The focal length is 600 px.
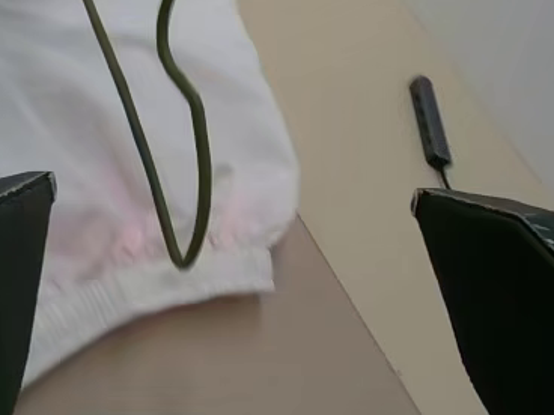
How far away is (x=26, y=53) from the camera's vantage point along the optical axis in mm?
339

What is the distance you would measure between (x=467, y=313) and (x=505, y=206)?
0.018 meters

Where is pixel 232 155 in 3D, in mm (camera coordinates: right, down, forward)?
(-30, -35, 395)

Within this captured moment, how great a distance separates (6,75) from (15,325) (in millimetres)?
289

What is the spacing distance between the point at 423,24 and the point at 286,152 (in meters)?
0.409

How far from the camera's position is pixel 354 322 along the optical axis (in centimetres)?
41.5

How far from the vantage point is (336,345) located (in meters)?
0.392

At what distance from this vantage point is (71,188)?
0.996 feet

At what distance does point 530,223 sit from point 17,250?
6.6 cm

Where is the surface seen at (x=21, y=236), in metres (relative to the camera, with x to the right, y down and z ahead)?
(-0.036, 0.004, 0.080)

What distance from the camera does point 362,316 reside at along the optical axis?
16.64 inches

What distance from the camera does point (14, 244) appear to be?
0.077m

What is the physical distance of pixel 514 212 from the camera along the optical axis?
8.0 centimetres

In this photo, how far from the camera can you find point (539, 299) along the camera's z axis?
0.247 feet

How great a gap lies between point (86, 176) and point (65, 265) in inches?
2.14

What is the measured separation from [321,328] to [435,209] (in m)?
0.301

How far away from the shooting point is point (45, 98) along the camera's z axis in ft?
1.081

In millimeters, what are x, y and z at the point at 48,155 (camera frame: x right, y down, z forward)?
(-123, -28, 308)
